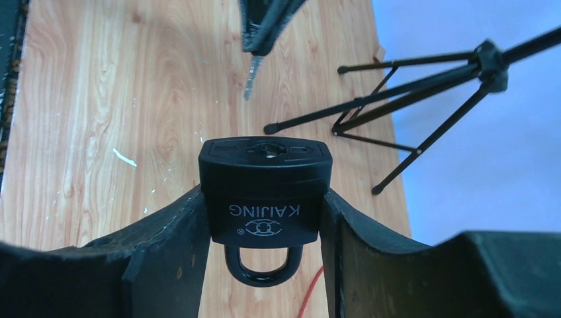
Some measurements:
- As seen in the photo, which lies farther from the camera: the spot at (266,241) or the spot at (513,192)?
- the spot at (513,192)
- Does the spot at (524,220) sit beyond the 30 centimetres mark from the camera? Write 1 for yes and 0 for no.
- 1
- Check the photo: how much farther is the spot at (406,136) than the spot at (325,260)? Round it. Spell it out.
- fifty-seven centimetres
- Out of the spot at (185,150) and the spot at (50,203), which is closer in?
- the spot at (50,203)
- Calculate the distance from the spot at (524,220) to the spot at (266,241). Round it. Spell it out.
- fifty-nine centimetres
